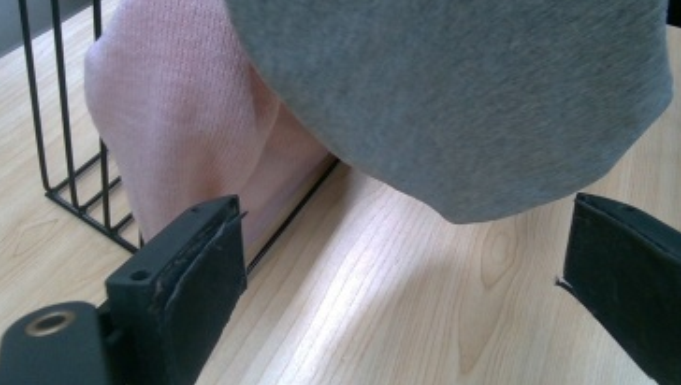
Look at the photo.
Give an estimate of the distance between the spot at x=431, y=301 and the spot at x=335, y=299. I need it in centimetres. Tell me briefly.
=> Just about 6 cm.
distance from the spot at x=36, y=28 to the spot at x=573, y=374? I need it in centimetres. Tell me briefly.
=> ~175 cm
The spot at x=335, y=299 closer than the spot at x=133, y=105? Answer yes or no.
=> No
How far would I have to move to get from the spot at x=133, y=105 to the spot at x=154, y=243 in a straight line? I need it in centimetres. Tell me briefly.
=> Best guess: 10 cm.
